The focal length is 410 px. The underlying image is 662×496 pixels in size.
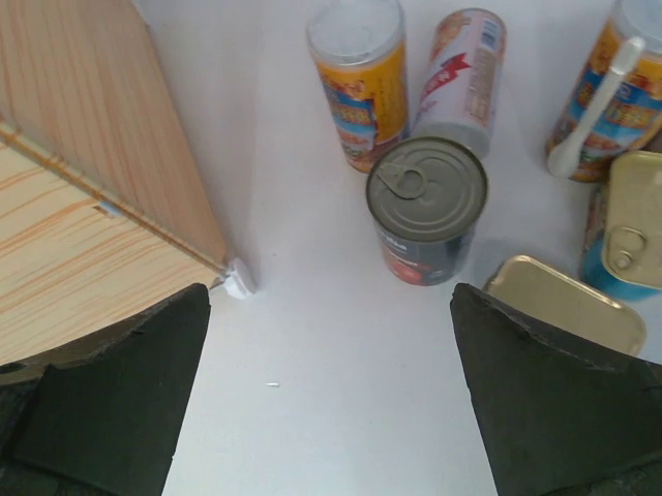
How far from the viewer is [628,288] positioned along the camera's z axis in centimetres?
27.1

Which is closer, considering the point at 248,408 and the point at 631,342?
the point at 631,342

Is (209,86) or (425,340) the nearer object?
(425,340)

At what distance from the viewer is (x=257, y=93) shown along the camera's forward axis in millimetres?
443

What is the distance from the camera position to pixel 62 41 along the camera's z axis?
0.249 metres

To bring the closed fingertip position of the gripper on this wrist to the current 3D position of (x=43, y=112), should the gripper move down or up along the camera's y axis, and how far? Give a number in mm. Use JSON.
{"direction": "up", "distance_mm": 82}

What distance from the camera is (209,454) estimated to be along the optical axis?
31.7 cm

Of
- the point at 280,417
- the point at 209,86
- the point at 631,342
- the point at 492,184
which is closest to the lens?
the point at 631,342

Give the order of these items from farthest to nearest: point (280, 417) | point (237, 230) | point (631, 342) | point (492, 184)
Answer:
point (237, 230)
point (492, 184)
point (280, 417)
point (631, 342)

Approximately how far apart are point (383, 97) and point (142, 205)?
0.578 ft

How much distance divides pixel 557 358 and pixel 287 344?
0.277m

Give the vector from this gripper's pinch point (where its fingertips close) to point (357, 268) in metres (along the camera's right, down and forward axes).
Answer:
(0.022, 0.001, 0.203)

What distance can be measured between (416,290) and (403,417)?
99 mm

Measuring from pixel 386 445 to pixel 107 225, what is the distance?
0.243 metres

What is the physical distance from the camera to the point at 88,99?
9.55 inches

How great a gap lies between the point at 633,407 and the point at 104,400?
0.094 meters

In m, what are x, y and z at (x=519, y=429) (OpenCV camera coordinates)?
(0.045, 0.044, 0.097)

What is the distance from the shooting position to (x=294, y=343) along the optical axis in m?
0.339

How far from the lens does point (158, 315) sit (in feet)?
0.354

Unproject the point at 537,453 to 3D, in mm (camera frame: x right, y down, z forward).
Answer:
(45, 45, 88)

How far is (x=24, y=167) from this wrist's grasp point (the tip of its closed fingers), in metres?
0.150

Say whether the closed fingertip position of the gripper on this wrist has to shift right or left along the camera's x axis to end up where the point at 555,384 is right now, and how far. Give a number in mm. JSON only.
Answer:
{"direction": "right", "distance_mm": 47}

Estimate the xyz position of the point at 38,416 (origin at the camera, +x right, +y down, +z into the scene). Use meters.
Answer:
(-0.046, 0.027, 0.063)

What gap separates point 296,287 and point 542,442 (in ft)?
0.922

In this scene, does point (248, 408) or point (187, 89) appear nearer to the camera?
point (248, 408)

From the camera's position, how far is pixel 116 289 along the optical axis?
297 mm

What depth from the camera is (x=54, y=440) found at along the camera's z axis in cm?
6.6
